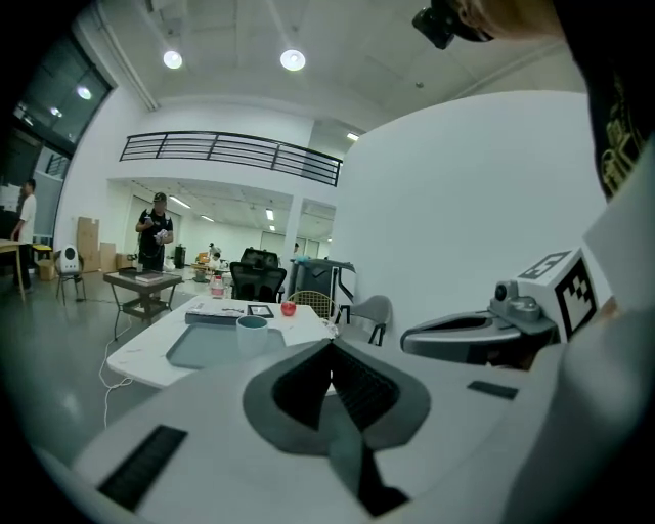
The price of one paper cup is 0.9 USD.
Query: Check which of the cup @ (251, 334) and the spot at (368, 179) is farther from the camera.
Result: the spot at (368, 179)
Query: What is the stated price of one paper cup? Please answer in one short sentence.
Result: The stated price of one paper cup is 0.9 USD.
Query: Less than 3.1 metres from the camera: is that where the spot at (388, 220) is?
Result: yes
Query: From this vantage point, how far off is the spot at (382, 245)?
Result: 1.66 metres
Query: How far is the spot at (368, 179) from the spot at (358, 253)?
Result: 1.14 metres
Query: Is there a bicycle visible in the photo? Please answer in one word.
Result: No
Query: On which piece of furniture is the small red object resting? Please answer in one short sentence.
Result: The small red object is resting on the white table.
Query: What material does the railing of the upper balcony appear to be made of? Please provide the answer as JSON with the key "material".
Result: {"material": "metal"}
